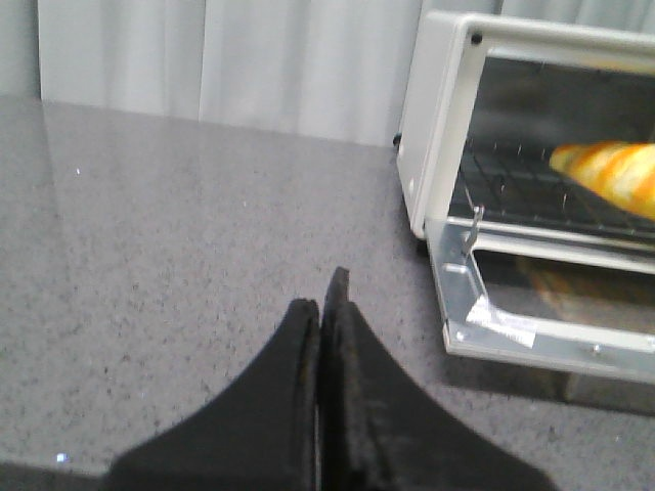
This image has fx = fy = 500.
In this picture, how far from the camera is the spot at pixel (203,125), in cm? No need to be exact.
77 centimeters
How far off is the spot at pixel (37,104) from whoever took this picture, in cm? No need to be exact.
76 centimeters
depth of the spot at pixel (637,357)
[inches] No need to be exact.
11 inches
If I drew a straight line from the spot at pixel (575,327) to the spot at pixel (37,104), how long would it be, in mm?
785 millimeters
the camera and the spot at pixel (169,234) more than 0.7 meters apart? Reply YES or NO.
NO
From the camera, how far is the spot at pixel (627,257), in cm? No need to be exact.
40 centimeters
